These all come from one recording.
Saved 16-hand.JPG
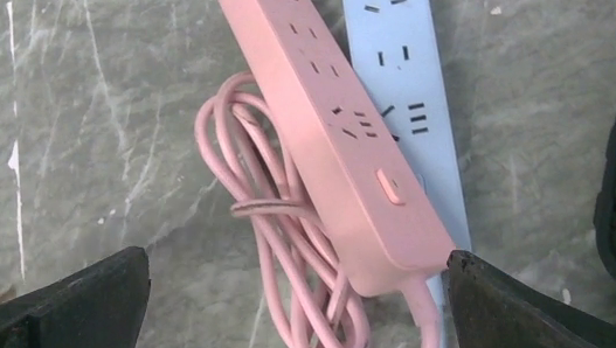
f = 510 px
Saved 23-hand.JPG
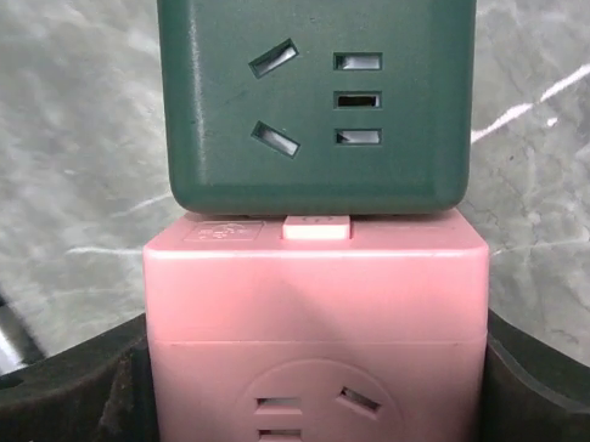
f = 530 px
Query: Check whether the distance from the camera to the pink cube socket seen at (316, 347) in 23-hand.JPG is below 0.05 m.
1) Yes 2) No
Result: 2) No
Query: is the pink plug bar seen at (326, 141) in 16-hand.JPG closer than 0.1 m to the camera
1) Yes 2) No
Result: 2) No
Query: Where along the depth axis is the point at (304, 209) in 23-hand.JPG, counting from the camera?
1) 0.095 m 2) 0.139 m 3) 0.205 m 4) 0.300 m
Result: 1) 0.095 m
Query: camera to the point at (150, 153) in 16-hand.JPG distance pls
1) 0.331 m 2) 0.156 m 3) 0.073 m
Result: 1) 0.331 m
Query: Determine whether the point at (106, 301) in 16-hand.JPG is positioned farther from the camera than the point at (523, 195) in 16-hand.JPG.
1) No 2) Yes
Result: 1) No
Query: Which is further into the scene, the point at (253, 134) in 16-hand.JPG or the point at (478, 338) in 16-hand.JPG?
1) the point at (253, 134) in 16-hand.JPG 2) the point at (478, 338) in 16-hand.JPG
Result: 1) the point at (253, 134) in 16-hand.JPG
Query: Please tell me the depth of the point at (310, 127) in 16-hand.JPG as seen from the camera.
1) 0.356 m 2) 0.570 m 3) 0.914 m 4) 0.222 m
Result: 4) 0.222 m
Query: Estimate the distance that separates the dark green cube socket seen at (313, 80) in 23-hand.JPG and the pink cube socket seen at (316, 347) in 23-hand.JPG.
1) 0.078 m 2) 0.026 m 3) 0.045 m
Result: 3) 0.045 m
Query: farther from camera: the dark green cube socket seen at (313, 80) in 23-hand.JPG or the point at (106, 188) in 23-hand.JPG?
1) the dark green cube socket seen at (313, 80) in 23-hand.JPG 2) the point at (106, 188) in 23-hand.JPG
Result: 2) the point at (106, 188) in 23-hand.JPG
